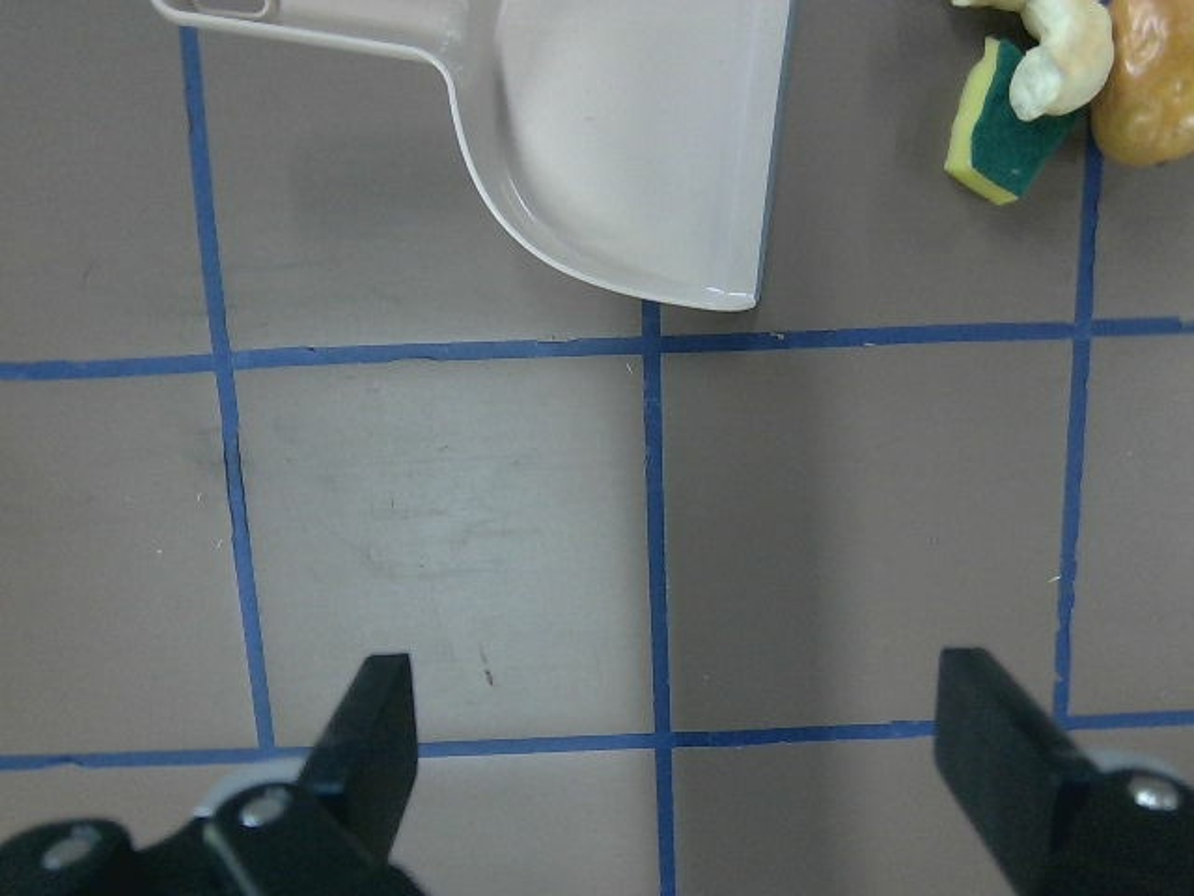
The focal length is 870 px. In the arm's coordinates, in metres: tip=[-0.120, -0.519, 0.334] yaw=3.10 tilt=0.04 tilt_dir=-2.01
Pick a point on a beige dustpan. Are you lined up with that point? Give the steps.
Beige dustpan: pixel (616, 120)
Where the gripper would land: (637, 414)
Error right in the image ≈ -0.009 m
Error up in the image ≈ 0.157 m
Image right, in the arm's axes = (cos(yaw), sin(yaw)) = (cos(3.10), sin(3.10)) = (-0.999, 0.042)
Image up, in the arm's axes = (-sin(yaw), cos(yaw)) = (-0.042, -0.999)
Move = error right · image right + error up · image up = -0.009 · (-0.999, 0.042) + 0.157 · (-0.042, -0.999) = (0.002, -0.157) m
Goal = tip + move = (-0.120, -0.519) + (0.002, -0.157) = (-0.118, -0.676) m
Distance to move = √(0.002² + (-0.157)²) = 0.157 m
Lined up (within 0.02 m)? 0.157 ≥ 0.02, so no
